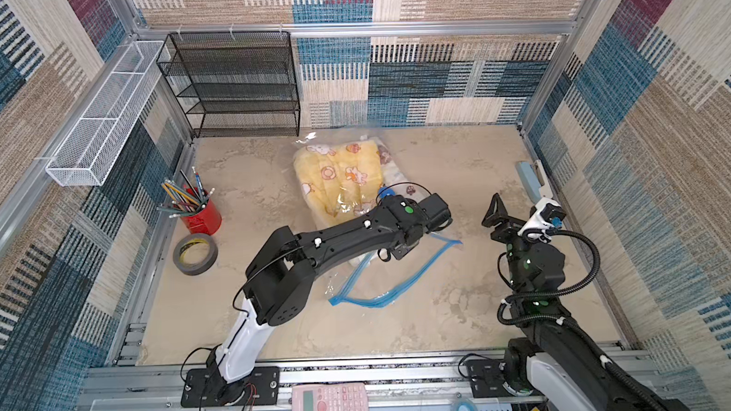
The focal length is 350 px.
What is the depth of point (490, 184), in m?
1.112
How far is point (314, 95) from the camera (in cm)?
115.8
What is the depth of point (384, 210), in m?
0.611
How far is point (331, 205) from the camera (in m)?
0.951
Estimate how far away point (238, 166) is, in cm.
114.2
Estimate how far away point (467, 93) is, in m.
1.166
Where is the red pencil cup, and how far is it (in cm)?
(211, 220), 96.5 cm
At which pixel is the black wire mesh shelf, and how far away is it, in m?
(222, 81), 1.107 m
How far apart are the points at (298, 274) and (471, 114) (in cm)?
96.3
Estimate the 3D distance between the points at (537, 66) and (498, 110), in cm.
19.1
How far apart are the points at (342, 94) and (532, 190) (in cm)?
65.0
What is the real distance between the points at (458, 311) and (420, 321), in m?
0.099
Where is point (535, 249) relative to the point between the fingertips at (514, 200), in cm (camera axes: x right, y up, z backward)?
-4.7, -6.9, 17.4
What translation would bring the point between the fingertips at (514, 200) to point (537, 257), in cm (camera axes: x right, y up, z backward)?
-4.9, -8.3, 18.4
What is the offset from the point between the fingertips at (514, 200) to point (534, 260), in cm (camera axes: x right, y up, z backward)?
-5.6, -8.7, 18.8
